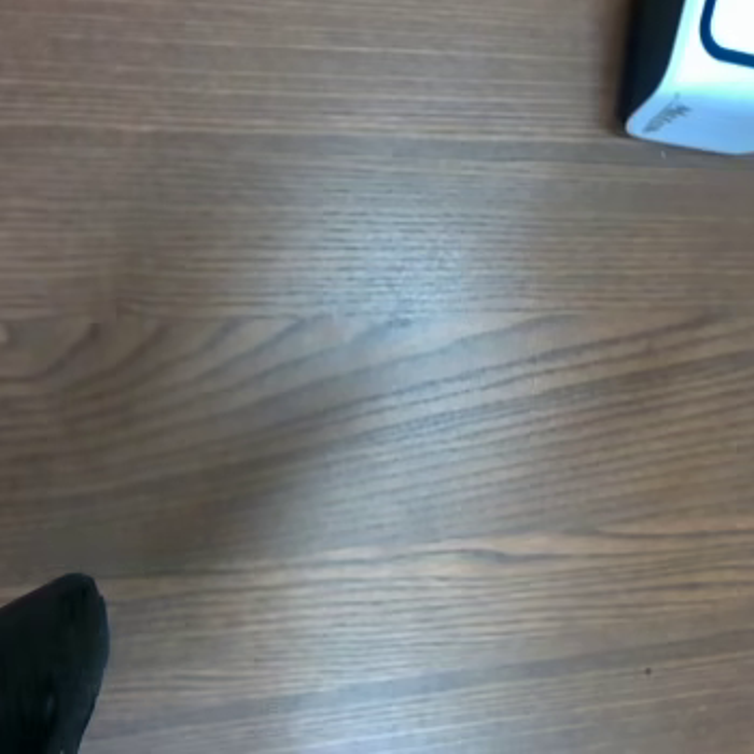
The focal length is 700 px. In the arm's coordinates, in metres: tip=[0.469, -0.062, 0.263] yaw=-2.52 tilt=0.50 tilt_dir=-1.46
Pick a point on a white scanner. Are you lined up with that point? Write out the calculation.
White scanner: pixel (744, 57)
Spot straight below the gripper: (324, 418)
Gap right in the picture ≈ 0.188 m
Gap up in the picture ≈ 0.177 m
Picture right, in the arm's axes = (cos(yaw), sin(yaw)) = (cos(-2.52), sin(-2.52)) = (-0.813, -0.582)
Picture up, in the arm's axes = (-sin(yaw), cos(yaw)) = (0.582, -0.813)
Move = gap right × picture right + gap up × picture up = 0.188 × (-0.813, -0.582) + 0.177 × (0.582, -0.813) = (-0.050, -0.253) m
Target = tip + move = (0.469, -0.062) + (-0.050, -0.253) = (0.419, -0.315) m
Length of the move = √((-0.050)² + (-0.253)²) = 0.258 m
Lined up (within 0.02 m)? 0.258 ≥ 0.02, so no
